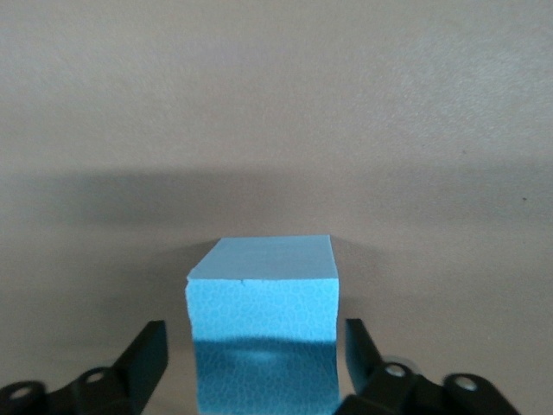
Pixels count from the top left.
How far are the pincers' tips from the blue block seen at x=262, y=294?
About 2.2in
